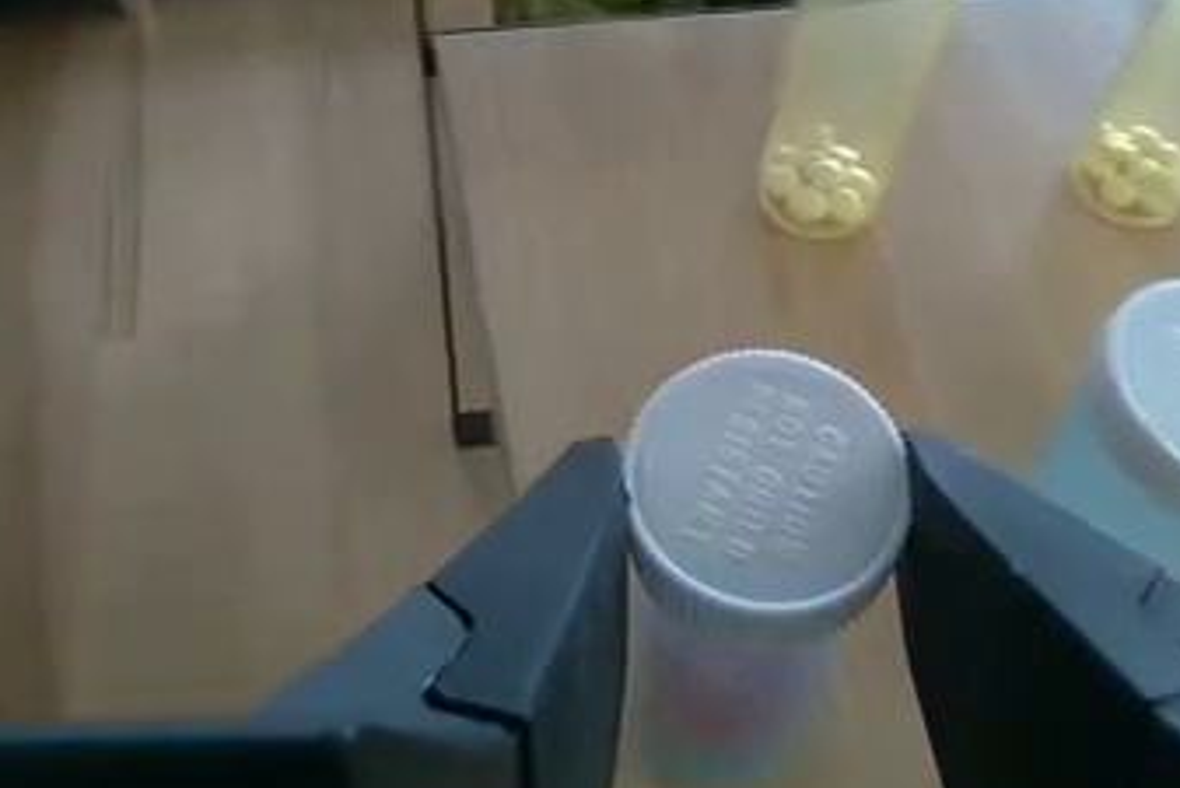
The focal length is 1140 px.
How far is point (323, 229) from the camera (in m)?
0.38
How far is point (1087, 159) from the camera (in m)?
0.21
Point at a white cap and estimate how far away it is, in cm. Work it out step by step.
Position in the image: (761, 446)
Edges: (766, 351), (766, 639)
Apparent size = 639 - 351 = 288 px
True size ≈ 2.7 cm
Depth = focal length * true size / apparent size = 1140 * 2.7 / 288 = 10.7 cm
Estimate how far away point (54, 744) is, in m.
0.04
